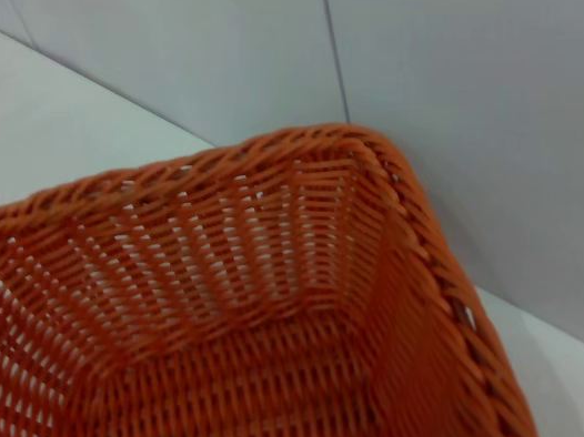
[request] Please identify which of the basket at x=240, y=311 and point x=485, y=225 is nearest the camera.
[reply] Point x=485, y=225.
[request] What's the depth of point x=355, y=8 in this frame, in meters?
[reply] 0.278 m.
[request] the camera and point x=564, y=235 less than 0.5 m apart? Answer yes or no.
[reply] Yes.
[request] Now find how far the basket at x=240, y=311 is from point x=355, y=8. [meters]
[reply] 0.170 m.
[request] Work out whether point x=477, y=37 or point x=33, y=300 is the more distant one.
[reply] Point x=33, y=300.
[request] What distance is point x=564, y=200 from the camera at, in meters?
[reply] 0.265 m.
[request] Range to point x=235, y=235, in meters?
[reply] 0.334 m.
